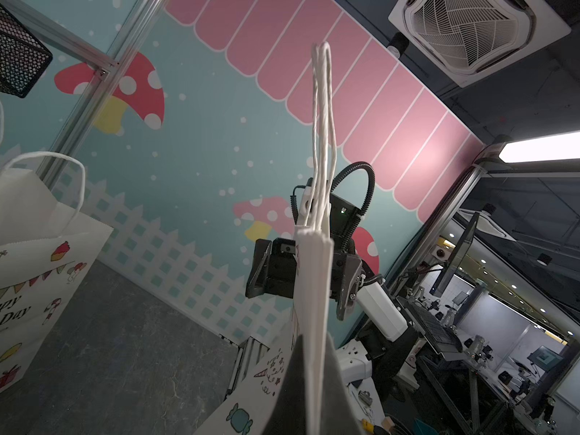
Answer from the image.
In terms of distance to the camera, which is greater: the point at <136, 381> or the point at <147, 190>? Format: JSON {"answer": "point at <147, 190>"}
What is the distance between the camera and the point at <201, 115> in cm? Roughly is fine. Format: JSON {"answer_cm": 72}
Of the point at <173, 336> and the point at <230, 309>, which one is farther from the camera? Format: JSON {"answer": "point at <230, 309>"}
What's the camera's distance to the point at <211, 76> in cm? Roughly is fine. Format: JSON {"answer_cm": 71}
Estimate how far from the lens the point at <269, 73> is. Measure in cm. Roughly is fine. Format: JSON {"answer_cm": 70}
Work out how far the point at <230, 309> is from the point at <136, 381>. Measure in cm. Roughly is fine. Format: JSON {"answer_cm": 32}
